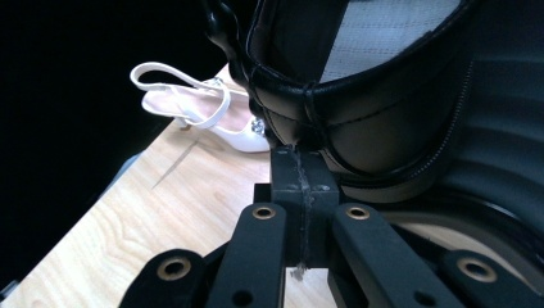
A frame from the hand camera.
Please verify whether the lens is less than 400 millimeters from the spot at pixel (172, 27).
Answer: no
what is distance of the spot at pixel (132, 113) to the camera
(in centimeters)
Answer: 108.0 centimeters
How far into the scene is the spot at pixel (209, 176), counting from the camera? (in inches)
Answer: 13.8 inches
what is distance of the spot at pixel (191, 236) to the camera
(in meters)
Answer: 0.310 meters
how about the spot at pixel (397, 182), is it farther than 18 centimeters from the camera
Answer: no
